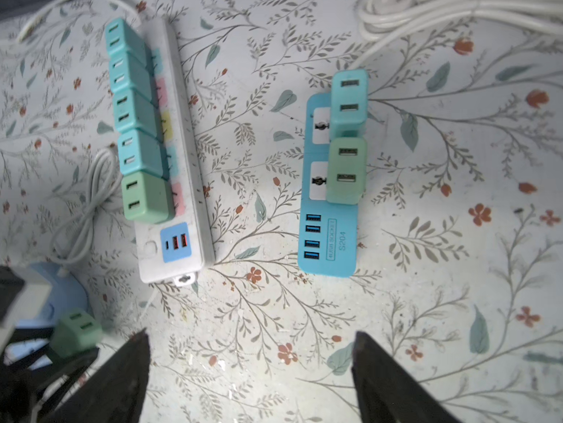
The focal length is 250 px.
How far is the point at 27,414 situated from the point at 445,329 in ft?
1.12

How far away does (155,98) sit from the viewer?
265mm

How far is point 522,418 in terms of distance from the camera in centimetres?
21.3

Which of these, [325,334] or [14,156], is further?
[14,156]

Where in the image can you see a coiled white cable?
(463, 10)

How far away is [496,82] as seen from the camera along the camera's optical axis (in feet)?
0.81

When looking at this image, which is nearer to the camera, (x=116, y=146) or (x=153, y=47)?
(x=153, y=47)

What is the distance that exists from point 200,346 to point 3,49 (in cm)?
60.6

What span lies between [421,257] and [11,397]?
1.163 feet

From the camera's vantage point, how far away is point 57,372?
192 mm

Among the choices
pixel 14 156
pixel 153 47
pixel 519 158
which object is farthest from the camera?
pixel 14 156

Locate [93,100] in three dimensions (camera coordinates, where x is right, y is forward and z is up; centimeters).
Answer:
(-27.9, 32.8, 15.4)

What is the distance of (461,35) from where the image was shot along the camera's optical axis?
25.6cm

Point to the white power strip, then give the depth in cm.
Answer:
[151, 265], 24.7 cm

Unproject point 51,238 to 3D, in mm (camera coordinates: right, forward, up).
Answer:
(-325, 309, -36)

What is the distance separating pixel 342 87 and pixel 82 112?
1.226 ft

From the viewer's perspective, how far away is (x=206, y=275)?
268 mm

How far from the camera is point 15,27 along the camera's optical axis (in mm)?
383

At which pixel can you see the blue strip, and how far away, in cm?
[330,242], 22.1 cm

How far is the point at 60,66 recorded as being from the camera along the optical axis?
35.0cm
